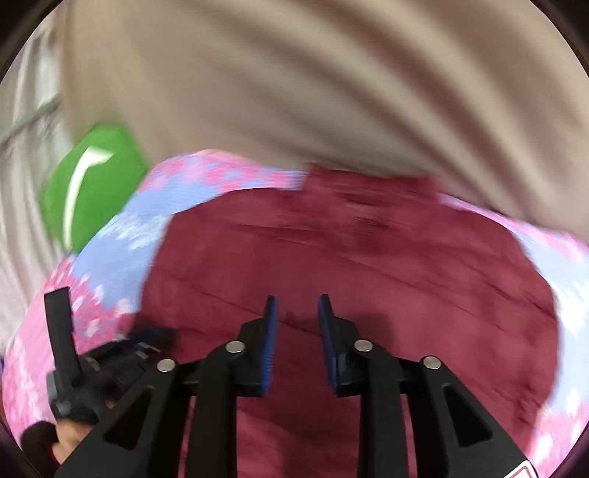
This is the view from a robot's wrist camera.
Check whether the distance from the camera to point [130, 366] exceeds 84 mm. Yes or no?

Yes

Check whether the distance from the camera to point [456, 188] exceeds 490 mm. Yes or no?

No

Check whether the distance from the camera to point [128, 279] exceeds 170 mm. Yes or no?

Yes

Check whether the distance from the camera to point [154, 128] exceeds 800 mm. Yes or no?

No

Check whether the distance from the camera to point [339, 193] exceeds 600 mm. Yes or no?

No

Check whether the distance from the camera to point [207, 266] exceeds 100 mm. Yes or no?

Yes

